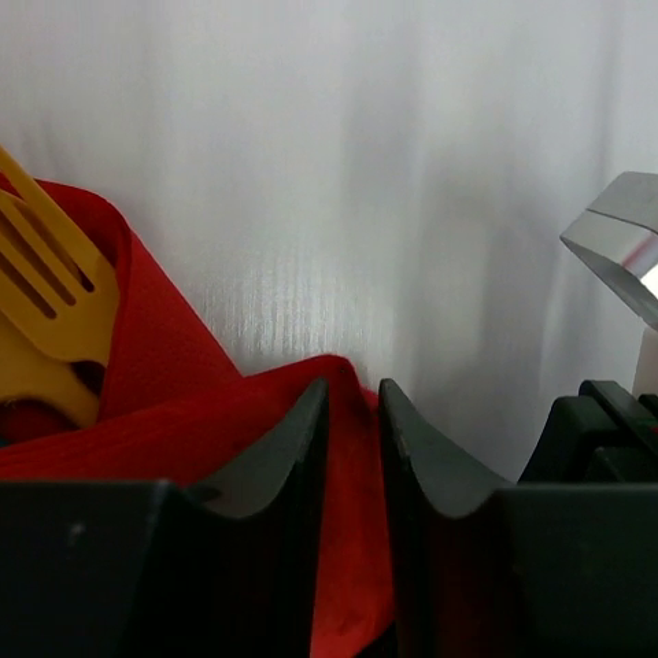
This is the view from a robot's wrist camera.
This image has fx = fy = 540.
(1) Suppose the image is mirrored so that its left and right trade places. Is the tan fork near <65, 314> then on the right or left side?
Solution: Right
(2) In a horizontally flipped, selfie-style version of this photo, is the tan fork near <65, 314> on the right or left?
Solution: Right
